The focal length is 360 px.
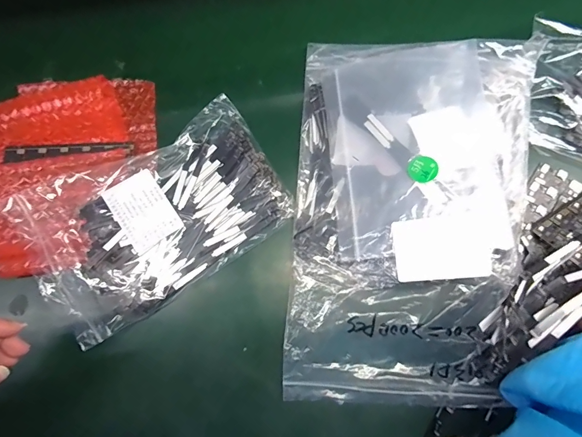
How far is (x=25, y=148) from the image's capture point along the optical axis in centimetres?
36.0

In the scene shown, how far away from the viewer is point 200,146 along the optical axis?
0.366 meters

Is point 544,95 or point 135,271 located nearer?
point 135,271

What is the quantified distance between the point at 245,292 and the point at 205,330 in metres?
0.055

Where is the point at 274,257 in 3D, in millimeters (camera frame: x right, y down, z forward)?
(-17, 39, 351)

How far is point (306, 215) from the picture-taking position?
13.92 inches

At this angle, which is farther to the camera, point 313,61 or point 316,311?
point 313,61

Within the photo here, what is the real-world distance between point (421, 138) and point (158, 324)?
0.304 meters

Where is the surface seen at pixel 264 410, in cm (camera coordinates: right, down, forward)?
(-2.6, 18.1, 33.5)

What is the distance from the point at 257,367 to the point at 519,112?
356 millimetres

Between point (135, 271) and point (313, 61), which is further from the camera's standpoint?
point (313, 61)

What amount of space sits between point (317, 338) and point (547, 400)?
0.562 ft

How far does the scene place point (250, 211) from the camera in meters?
0.351

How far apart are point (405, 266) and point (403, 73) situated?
189 millimetres

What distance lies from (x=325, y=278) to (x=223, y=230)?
0.360 ft

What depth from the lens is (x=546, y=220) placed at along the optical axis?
35.8cm

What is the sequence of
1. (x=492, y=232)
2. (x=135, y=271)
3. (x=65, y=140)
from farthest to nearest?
1. (x=65, y=140)
2. (x=135, y=271)
3. (x=492, y=232)

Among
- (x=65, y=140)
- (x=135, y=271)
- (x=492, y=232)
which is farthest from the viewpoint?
(x=65, y=140)

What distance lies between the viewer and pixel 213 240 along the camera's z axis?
13.69 inches

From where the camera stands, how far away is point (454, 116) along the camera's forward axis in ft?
1.111

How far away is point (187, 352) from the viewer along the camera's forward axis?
349mm

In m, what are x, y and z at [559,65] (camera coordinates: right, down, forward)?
(0.282, -0.161, 0.387)

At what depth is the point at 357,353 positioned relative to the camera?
33.3cm
